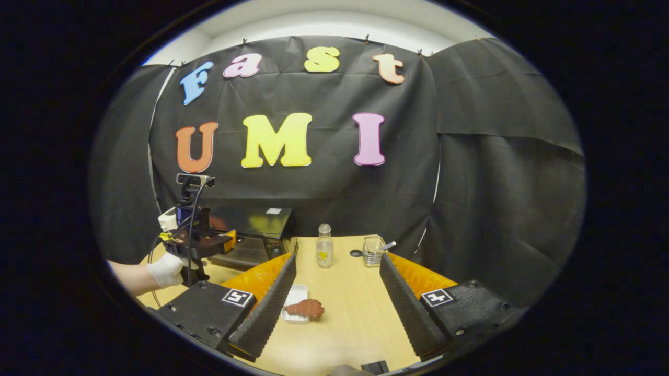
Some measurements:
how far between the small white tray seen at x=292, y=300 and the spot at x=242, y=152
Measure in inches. 28.9 in
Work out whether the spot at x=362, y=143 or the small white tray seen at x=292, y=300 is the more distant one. The spot at x=362, y=143
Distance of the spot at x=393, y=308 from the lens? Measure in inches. 13.4 in
